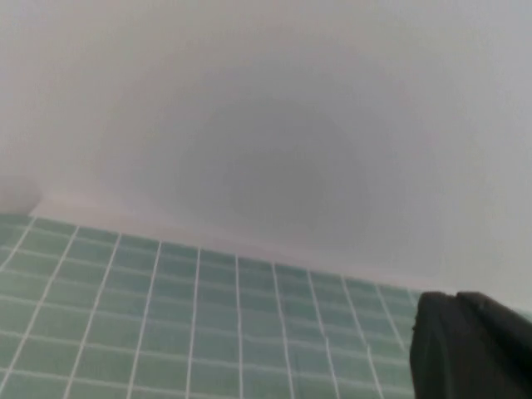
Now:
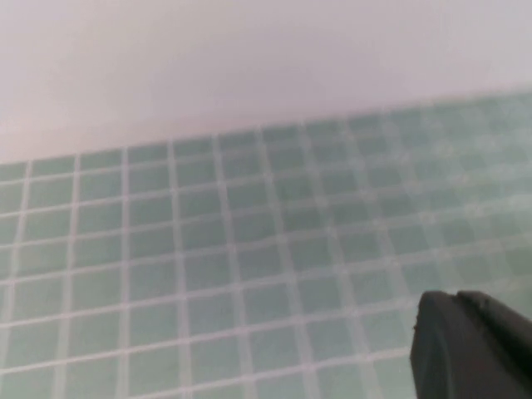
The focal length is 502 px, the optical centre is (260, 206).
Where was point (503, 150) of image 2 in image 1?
out of view
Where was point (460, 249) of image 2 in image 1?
hidden
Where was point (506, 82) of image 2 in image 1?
out of view
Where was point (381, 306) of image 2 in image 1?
hidden
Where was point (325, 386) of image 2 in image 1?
out of view
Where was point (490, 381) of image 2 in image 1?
on the gripper
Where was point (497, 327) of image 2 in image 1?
on the gripper
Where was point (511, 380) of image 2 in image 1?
on the gripper
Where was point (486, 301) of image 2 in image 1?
on the gripper
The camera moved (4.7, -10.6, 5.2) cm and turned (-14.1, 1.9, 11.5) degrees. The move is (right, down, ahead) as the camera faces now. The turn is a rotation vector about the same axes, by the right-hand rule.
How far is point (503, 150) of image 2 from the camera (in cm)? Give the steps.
In image 1: out of view, so can't triangulate
Estimated depth ≈ 59.8 cm
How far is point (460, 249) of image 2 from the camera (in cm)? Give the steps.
In image 1: hidden, so can't triangulate
Estimated depth ≈ 50.4 cm
